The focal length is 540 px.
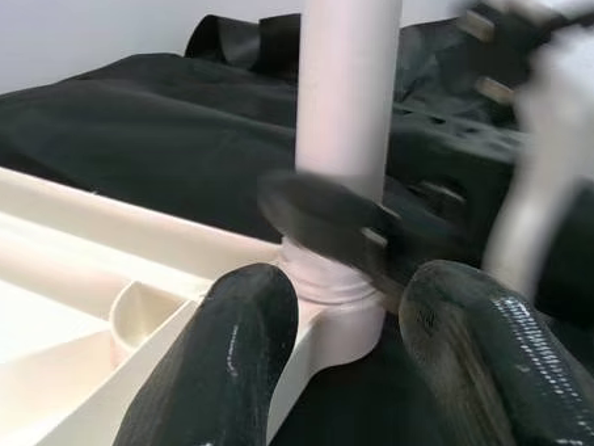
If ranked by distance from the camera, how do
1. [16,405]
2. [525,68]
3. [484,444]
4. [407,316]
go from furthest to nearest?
[16,405], [525,68], [407,316], [484,444]

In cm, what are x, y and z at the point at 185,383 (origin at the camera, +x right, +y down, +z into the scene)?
(-1.3, 1.9, 6.3)

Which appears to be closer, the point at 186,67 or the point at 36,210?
the point at 36,210

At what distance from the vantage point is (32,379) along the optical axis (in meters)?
0.200

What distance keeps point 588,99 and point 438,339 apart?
100 millimetres

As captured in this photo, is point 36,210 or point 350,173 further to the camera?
point 36,210

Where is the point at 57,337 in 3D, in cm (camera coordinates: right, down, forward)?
(-10.5, 5.0, 23.3)

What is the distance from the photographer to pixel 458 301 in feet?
0.247

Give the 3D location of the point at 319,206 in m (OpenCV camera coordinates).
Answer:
(0.008, -0.006, 0.188)

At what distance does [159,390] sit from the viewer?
64 mm

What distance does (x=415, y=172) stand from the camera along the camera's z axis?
0.629 ft

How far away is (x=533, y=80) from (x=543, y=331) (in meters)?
0.103

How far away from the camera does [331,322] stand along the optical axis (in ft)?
0.691

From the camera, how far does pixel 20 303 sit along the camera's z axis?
252 mm

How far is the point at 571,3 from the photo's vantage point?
145 millimetres

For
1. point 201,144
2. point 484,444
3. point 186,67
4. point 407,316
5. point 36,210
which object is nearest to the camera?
point 484,444

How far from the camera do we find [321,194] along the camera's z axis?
0.622ft

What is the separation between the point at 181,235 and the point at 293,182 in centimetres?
7.3

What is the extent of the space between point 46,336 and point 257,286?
18.2 cm

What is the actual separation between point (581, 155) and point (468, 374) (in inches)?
4.20

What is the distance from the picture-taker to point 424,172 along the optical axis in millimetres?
188

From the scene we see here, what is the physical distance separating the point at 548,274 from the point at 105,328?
167mm
